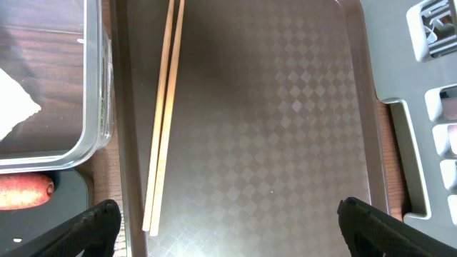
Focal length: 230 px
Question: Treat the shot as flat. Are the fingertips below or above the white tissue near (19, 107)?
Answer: Below.

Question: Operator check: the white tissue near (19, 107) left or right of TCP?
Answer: Left.

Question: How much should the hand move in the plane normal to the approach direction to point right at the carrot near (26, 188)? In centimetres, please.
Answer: Left 15.7 cm / down 4.7 cm.

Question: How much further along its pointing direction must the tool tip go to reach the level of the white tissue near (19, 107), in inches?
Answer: Around 4.3 in.

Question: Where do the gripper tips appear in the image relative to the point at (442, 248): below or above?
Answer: Above.

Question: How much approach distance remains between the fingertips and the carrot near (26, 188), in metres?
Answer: Around 0.067 m.

